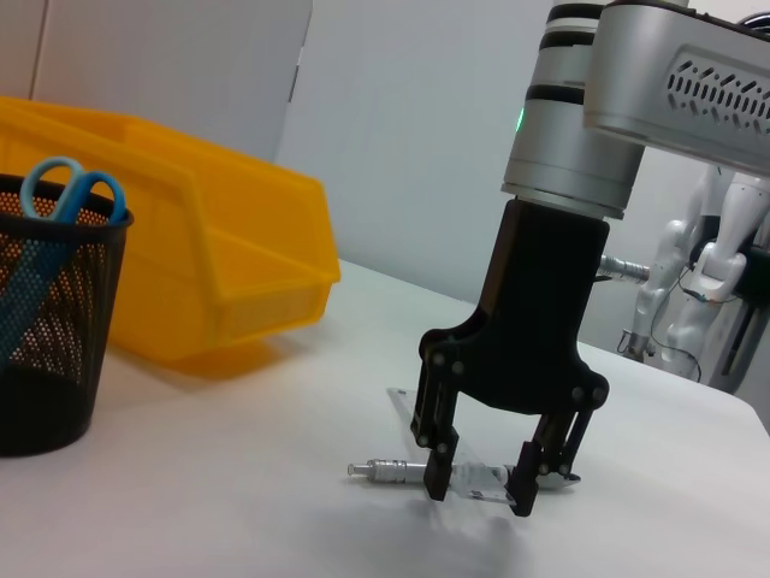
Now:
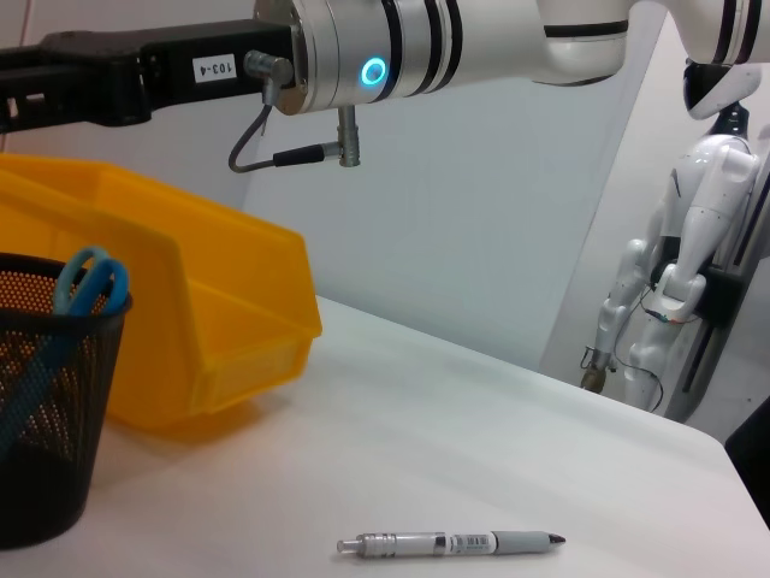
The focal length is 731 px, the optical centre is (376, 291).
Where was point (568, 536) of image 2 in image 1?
[584, 477]
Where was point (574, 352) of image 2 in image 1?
[611, 336]
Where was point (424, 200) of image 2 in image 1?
[450, 164]
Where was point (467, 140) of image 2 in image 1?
[494, 102]
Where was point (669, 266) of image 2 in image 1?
[708, 245]
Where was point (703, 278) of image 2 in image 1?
[743, 257]
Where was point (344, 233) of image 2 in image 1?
[371, 198]
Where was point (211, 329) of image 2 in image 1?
[232, 276]
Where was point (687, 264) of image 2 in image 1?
[727, 242]
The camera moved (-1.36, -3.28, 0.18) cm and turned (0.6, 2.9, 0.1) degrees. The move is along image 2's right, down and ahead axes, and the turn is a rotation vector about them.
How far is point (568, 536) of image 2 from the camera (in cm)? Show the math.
Same point in image 1: (584, 477)
Lens distortion: small
Corrected for the turn = (584, 477) rotated by (-0.6, -2.9, -0.1) degrees = (545, 482)
Shift in y = 482 - 536 = -54 px
Pixels from centre = 482 - 291 = 191 px
Depth = (focal length × move down - pixels from centre × move ahead) / shift = (731 × (-3.28) - 191 × 0.18) / (-54) = (-2397.68 - 34.38) / (-54) = -2432.06 / (-54) = 45.0 cm
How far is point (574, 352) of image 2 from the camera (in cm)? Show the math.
Same point in image 1: (611, 336)
Lens distortion: small
Corrected for the turn = (611, 336) rotated by (-0.6, -2.9, -0.1) degrees = (571, 343)
Shift in y = 343 - 352 = -9 px, too small to triangulate
Estimated depth ≈ 251.2 cm
